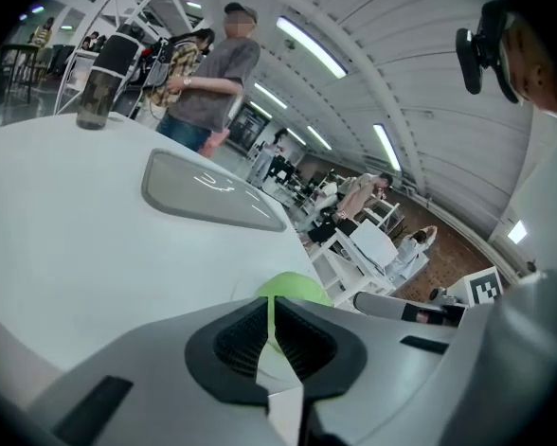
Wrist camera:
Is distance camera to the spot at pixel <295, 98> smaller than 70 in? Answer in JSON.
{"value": false}
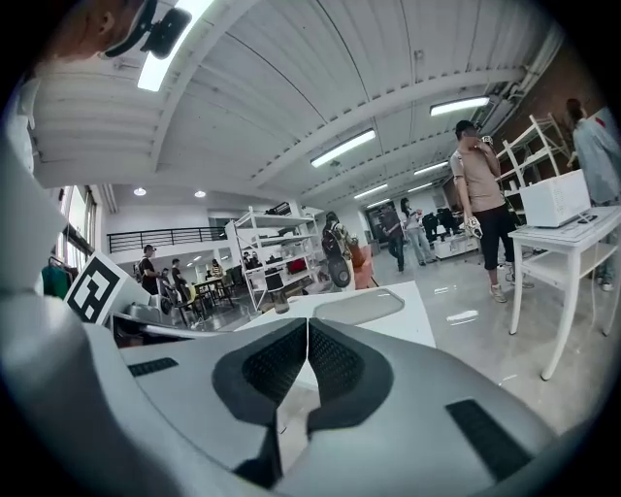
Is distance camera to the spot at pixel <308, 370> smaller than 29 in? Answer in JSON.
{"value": true}
